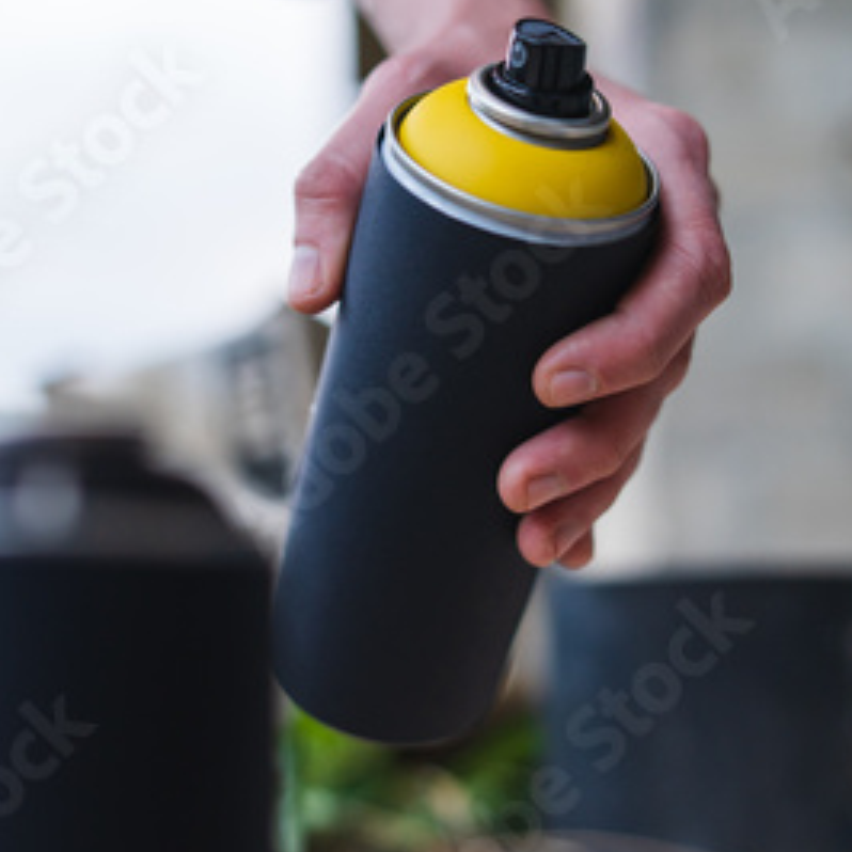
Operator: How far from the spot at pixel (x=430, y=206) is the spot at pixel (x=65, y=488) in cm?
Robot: About 11.9 centimetres
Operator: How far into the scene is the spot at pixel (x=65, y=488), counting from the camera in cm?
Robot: About 50.8 centimetres
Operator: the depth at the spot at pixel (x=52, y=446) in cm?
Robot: About 51.4 centimetres
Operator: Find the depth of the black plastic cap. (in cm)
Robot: About 58.0 centimetres
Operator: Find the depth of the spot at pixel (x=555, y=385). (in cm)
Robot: About 58.2 centimetres
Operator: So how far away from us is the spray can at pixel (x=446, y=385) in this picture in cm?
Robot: About 58.8 centimetres
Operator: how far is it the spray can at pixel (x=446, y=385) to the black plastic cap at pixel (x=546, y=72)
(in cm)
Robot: About 8.1 centimetres
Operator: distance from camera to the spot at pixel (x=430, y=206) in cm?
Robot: About 57.0 centimetres
